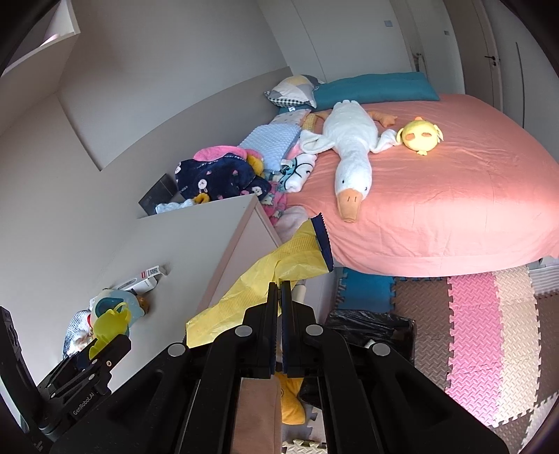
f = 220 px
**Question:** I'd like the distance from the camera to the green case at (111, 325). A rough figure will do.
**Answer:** 15 cm

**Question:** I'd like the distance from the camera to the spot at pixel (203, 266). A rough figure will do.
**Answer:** 31 cm

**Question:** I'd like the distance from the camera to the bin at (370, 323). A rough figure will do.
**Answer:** 68 cm

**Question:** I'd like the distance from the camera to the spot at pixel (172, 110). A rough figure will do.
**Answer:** 74 cm

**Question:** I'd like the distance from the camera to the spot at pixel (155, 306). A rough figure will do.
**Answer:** 29 cm

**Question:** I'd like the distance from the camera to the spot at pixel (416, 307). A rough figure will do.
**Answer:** 76 cm

